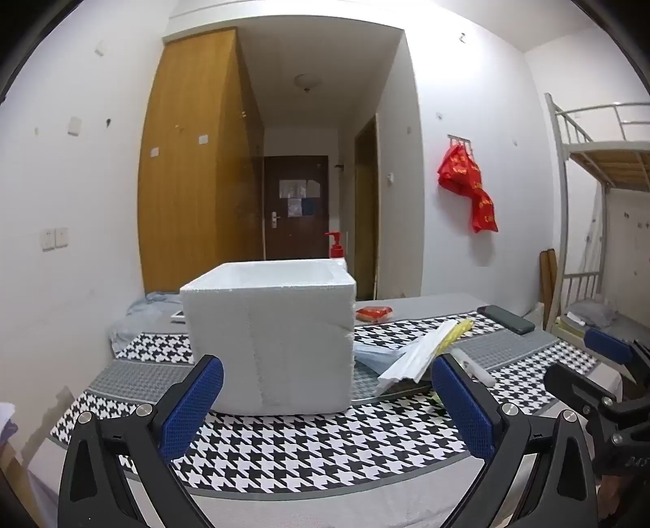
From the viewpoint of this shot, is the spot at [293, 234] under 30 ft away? Yes
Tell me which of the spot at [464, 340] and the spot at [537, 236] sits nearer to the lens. The spot at [464, 340].
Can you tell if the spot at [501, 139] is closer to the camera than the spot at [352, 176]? Yes
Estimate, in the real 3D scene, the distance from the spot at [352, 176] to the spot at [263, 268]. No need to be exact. About 10 ft apart.
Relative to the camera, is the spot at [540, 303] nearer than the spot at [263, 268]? No
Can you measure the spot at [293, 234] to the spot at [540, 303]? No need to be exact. ~11 ft
